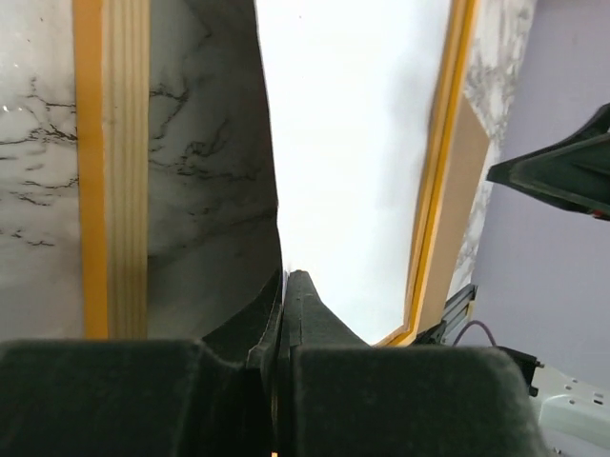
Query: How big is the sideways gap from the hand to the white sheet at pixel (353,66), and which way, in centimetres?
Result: 3.6 centimetres to the right
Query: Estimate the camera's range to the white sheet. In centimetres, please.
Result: 23.7 centimetres
